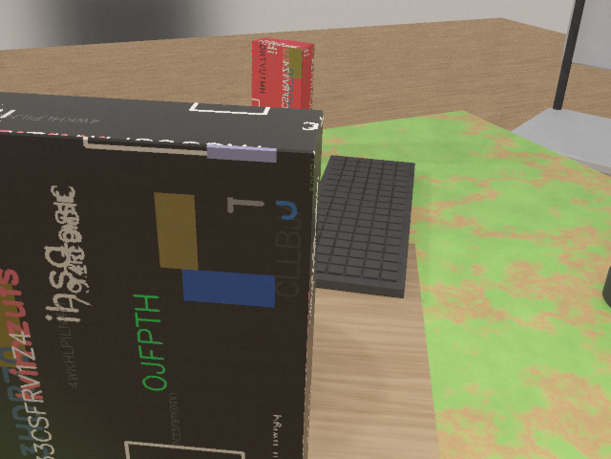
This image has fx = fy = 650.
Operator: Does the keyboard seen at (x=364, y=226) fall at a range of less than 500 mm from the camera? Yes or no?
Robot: No.
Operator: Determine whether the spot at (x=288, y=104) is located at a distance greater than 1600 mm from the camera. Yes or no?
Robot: No.
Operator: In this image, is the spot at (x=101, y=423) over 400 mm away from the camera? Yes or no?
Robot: No.
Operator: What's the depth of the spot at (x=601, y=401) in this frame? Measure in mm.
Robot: 551 mm.
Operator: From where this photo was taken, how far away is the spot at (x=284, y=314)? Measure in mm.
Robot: 270 mm.
